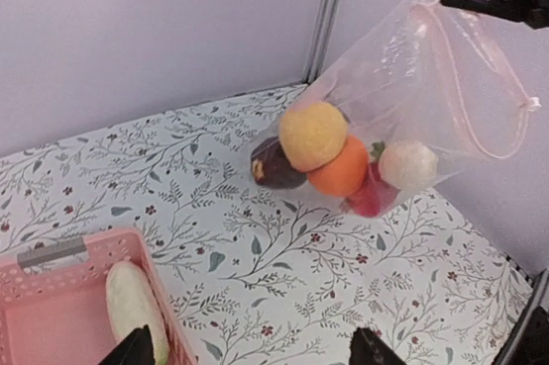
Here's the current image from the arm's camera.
Prompt: For someone behind the camera facing the same way, is the white radish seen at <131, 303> on their left-hand side?
Response: yes

Prompt: Suppose the white radish gets nudged to the left in the picture; would it end up more centred?
Response: no

Prompt: If the robot's leftward approach in the camera view was meant to end in line with the orange seen at <345, 166>, which error did it make, overshot or stopped short?
Response: overshot

Prompt: Judging by the camera image, is 'the gripper is not to the left of the orange seen at <345, 166>' true or false?
Response: false

Prompt: If this picture were rotated 90 degrees counterclockwise, which of the white radish or the orange seen at <345, 166> would be further left?
Response: the orange

Prompt: Suppose I mirror this picture across its horizontal axis. Would the pink slatted plastic basket seen at <41, 327> then appear on the right or left?
Response: left

